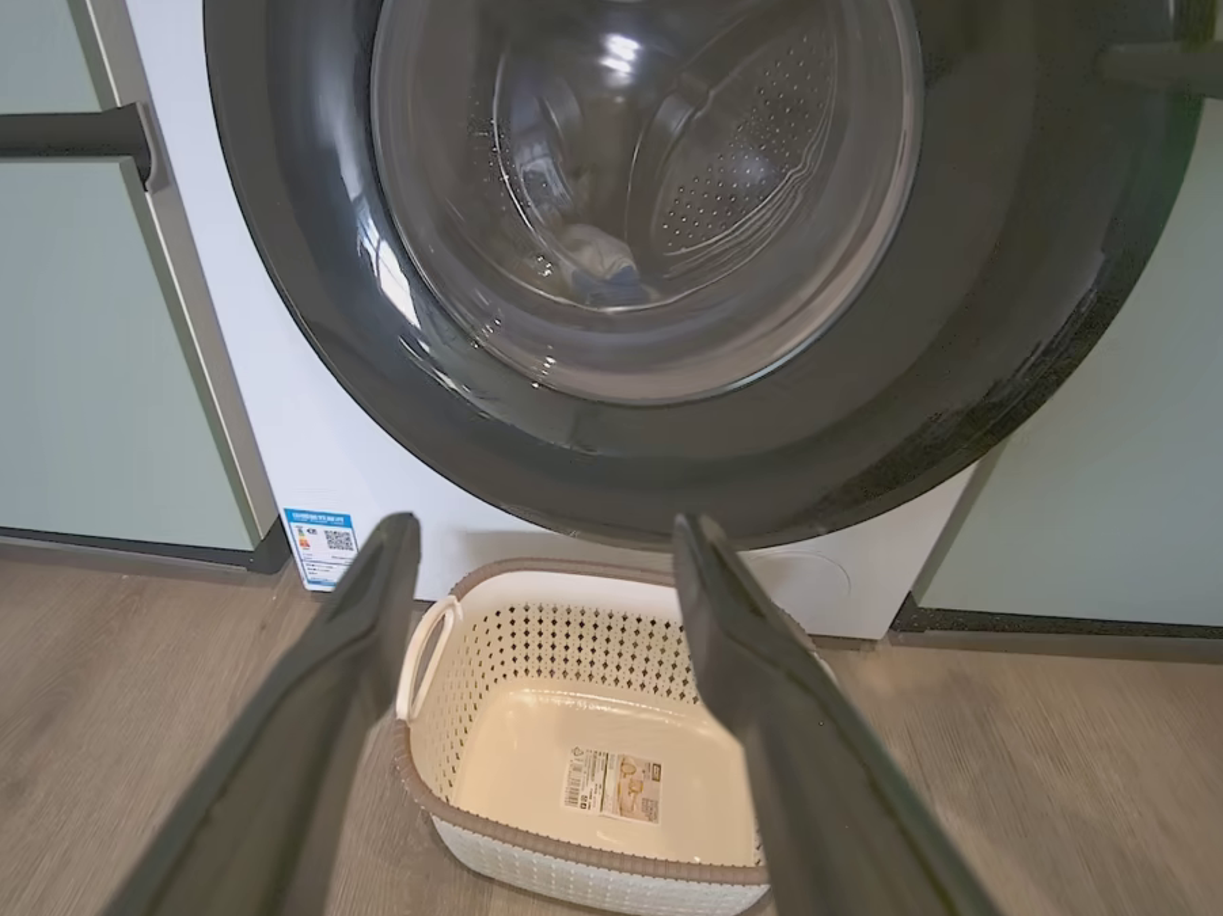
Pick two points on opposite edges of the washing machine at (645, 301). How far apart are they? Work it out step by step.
Real size ~ 57.8 cm
Endpoints: (213, 301), (1120, 301)
Size in pixels = 1120 - 213 = 907 px
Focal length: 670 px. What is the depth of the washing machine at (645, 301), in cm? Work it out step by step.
Depth = focal length * real size / size in pixels = 670 * 57.8 / 907 = 42.7 cm
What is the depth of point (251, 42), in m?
0.364
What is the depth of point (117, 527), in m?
0.668
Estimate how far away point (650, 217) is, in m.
0.441
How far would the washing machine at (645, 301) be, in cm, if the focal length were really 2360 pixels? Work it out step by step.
Depth = focal length * real size / size in pixels = 2360 * 57.8 / 907 = 150.4 cm
